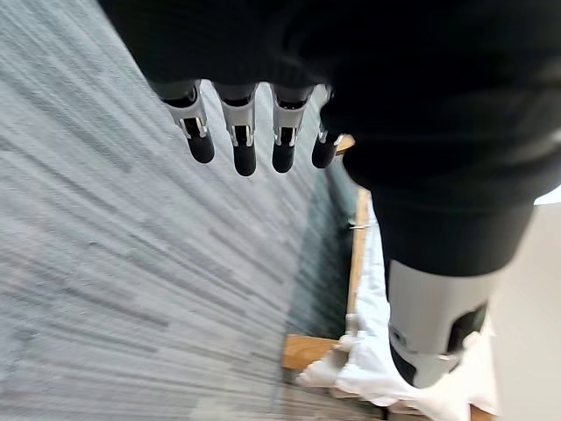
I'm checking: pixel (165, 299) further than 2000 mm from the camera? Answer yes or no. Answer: No.
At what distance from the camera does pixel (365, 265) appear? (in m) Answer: ~1.115 m.
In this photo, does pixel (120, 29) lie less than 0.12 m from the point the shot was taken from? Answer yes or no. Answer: Yes.
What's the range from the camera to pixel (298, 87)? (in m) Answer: ~0.085 m.
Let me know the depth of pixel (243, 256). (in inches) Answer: ~37.9 in.
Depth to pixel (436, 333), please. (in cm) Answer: ~11.5 cm.
